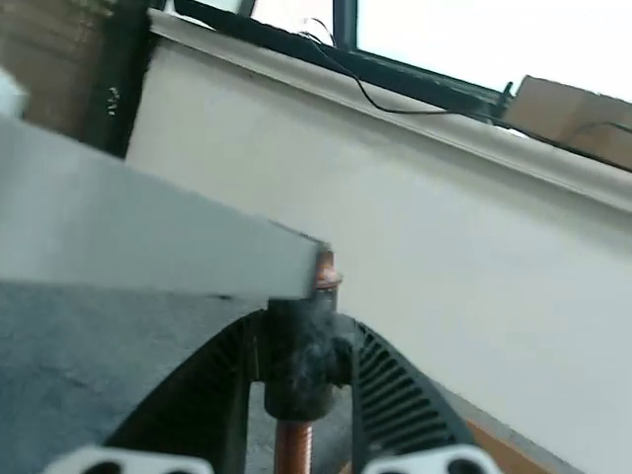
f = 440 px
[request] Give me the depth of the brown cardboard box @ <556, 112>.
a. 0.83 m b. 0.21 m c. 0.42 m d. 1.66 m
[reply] c
